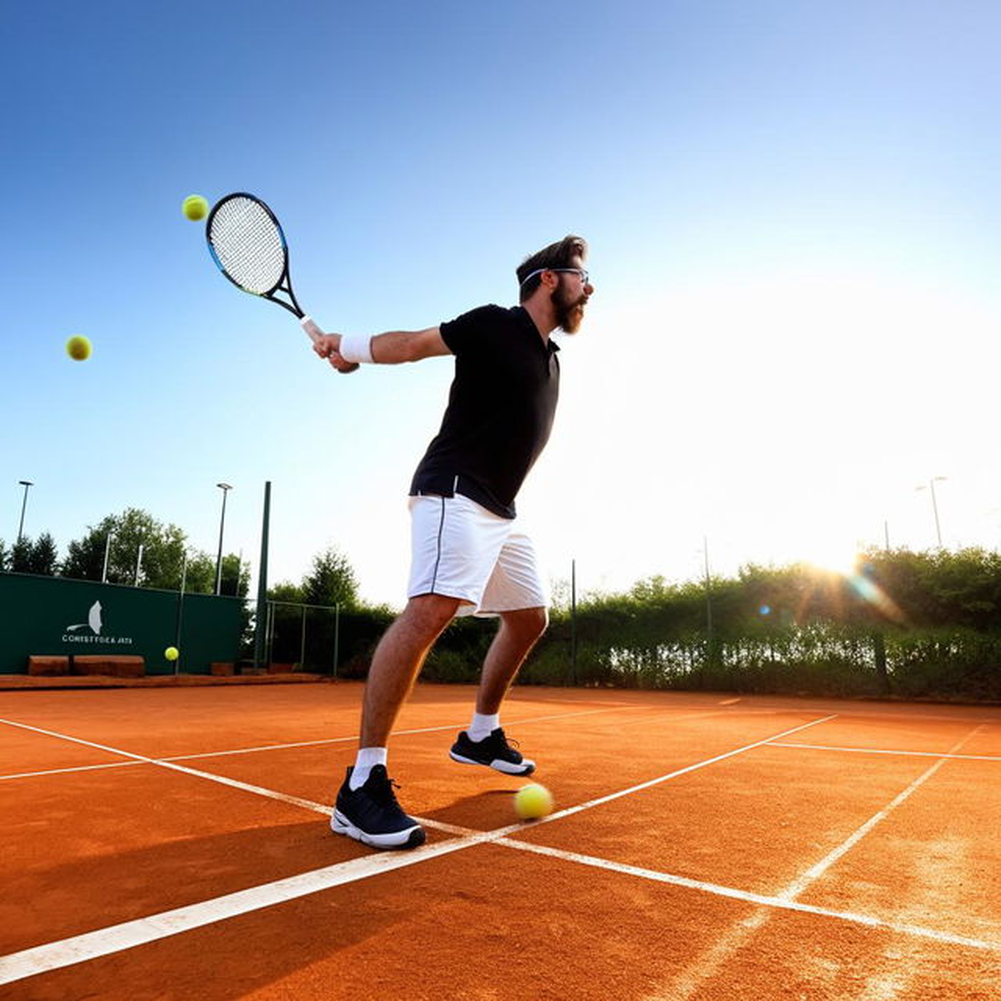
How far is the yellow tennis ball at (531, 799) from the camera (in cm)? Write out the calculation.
Opposite edges: (514, 801), (553, 801)
Physical span: about 13.8 cm
Span in the image = 553 - 514 = 39 px
Focal length: about 690 px
Distance from the camera = focal length * physical span / span in the image = 690 * 13.8 / 39 = 244.2 cm
